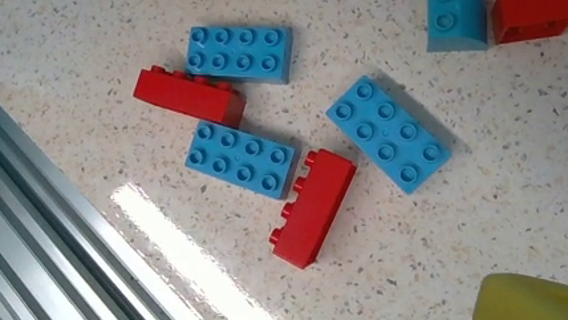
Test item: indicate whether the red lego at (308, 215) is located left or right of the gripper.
right
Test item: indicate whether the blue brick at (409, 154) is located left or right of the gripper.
right
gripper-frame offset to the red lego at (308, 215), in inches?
right 2.0, down 4.1, forward 6.2
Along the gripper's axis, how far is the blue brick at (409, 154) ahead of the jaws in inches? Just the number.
6.7
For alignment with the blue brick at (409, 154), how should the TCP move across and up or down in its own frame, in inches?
right 4.1, down 2.9
